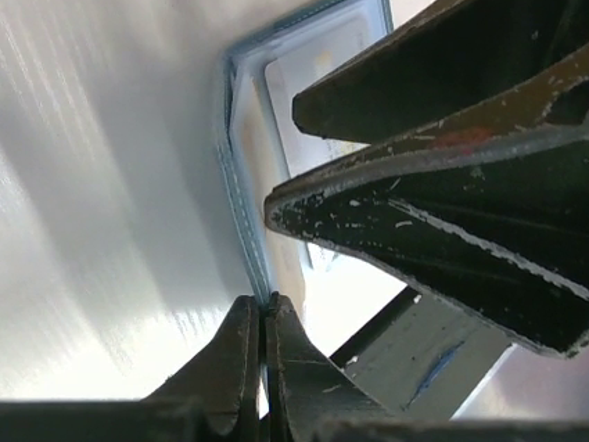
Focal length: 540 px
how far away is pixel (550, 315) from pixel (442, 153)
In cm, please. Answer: 5.1cm
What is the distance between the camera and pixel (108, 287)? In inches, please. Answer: 6.5in
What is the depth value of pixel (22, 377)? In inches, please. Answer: 6.0in
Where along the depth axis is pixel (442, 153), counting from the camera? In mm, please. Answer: 105mm
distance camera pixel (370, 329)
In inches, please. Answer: 11.0in
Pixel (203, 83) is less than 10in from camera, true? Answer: yes
